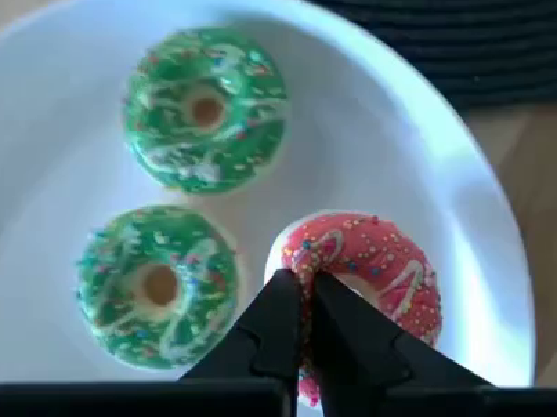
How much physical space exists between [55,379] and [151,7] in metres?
0.120

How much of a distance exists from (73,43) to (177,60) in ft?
0.110

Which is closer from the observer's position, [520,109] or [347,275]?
[347,275]

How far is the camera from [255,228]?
0.138 m

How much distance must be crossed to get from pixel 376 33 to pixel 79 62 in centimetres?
9.2

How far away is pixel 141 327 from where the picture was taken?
12.6cm

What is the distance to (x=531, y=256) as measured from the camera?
0.141 metres

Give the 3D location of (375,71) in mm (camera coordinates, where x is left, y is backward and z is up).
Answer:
(-27, -124, 38)

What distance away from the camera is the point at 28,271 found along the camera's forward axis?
14.5 cm

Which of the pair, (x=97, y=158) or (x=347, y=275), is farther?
(x=97, y=158)

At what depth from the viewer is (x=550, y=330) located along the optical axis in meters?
0.140

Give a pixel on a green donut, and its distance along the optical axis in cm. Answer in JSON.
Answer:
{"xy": [208, 330], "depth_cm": 12.5}

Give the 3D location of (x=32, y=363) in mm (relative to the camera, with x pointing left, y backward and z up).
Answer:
(81, -143, -51)

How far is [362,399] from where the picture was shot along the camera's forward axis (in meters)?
0.065

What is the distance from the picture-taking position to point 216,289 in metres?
0.125

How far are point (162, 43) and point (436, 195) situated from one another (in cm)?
8.9

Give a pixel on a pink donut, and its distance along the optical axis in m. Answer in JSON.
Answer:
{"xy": [382, 276], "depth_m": 0.107}

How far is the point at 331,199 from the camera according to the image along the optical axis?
13.8cm
